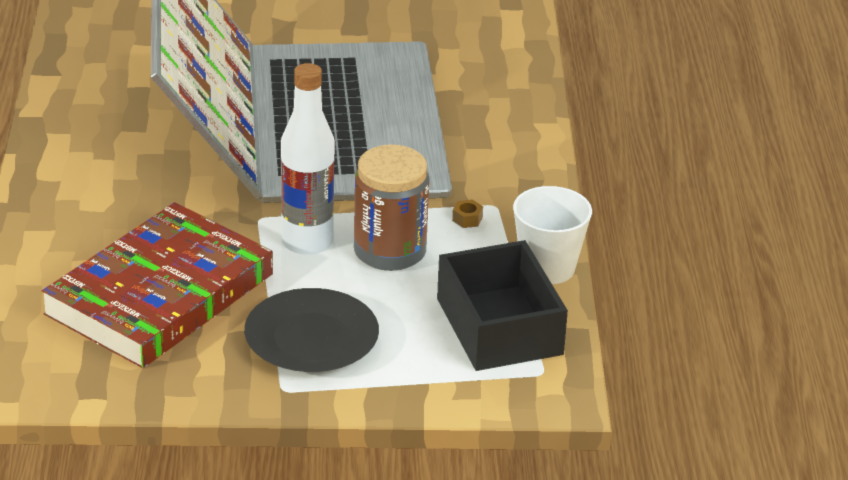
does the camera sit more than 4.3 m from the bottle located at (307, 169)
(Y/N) N.
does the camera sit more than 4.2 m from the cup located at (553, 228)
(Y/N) N.
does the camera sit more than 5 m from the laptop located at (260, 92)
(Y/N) N.
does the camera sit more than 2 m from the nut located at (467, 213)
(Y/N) Y.
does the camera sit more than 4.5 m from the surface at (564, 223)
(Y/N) N.
